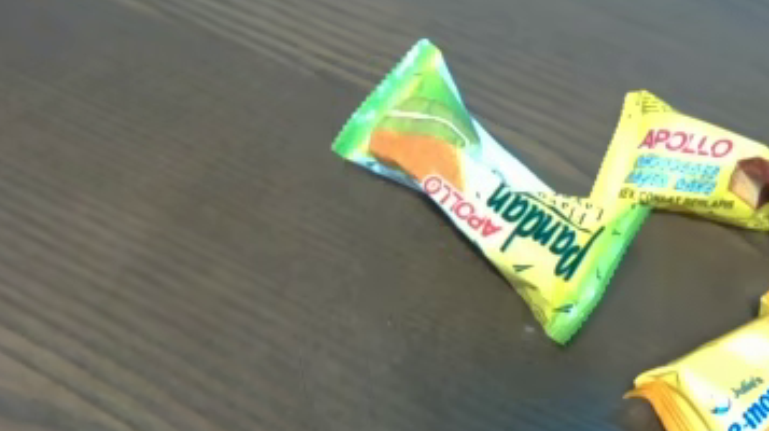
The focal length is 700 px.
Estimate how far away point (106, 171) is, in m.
0.265
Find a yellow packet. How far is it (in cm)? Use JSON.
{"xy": [763, 401], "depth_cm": 21.9}
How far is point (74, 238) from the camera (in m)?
0.245
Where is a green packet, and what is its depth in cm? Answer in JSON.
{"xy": [552, 238], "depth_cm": 24.0}
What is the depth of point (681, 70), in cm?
37.0
